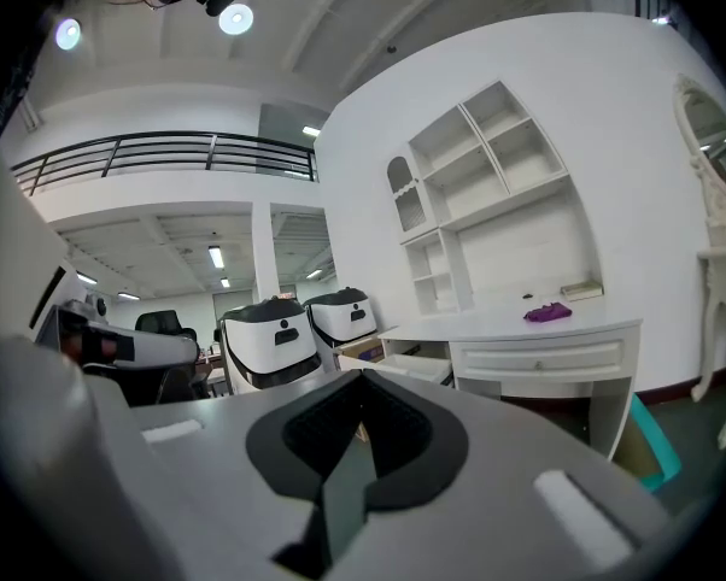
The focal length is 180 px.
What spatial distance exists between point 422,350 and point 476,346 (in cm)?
58.6

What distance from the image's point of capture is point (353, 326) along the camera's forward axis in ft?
4.807

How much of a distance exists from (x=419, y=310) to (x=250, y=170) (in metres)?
2.818

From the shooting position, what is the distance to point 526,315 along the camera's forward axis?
53.5 centimetres

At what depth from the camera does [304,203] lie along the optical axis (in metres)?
2.259

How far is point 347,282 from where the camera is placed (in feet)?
7.127

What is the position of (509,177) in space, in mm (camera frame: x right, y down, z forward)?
(816, -621, 735)

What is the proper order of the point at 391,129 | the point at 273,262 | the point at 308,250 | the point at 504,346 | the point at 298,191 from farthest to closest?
the point at 308,250, the point at 298,191, the point at 273,262, the point at 391,129, the point at 504,346

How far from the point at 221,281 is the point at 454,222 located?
5.912 meters

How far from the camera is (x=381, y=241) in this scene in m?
1.613

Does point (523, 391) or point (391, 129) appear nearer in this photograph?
point (523, 391)

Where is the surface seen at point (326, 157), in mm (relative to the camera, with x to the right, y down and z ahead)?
(-540, -1904, 2214)

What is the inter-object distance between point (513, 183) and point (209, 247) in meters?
3.781

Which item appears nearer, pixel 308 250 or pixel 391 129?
pixel 391 129

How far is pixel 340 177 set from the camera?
1.988m

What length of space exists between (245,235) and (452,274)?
3.456 metres

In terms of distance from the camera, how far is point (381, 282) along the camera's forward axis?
169.4cm

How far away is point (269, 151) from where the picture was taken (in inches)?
84.94

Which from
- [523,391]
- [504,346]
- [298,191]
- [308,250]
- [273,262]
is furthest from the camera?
[308,250]

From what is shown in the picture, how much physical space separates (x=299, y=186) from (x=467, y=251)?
229.9 centimetres

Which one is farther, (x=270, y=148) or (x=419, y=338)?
(x=270, y=148)

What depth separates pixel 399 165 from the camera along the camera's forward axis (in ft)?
3.415

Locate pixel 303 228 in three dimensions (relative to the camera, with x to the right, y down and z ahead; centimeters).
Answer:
(-118.3, -121.7, 337.9)
